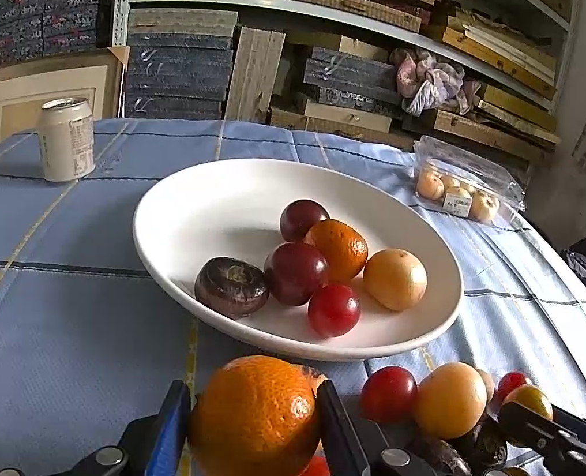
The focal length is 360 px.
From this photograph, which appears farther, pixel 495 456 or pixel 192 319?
pixel 192 319

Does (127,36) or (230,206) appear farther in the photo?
(127,36)

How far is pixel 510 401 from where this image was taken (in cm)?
16.3

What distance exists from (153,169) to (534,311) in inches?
17.93

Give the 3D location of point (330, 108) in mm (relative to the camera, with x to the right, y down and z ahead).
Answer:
(151, -497, 1294)

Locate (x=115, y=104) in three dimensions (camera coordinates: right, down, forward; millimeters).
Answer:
(-607, -501, 1089)

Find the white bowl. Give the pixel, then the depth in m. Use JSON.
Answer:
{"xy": [160, 207], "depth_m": 0.266}

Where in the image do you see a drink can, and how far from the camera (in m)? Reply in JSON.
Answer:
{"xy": [66, 139], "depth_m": 0.309}

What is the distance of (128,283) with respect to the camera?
0.742ft

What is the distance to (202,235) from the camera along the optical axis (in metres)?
0.280

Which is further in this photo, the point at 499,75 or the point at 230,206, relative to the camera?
the point at 499,75

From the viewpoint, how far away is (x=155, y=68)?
114.8 centimetres

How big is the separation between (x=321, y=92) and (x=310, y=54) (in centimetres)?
15.6

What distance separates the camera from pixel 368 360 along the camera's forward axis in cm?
21.2

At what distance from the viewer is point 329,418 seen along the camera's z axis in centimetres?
9.5

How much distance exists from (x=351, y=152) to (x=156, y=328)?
0.461 meters

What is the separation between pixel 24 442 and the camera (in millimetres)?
114

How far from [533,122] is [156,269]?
67.70 inches

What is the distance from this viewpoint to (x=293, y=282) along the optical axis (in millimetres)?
210
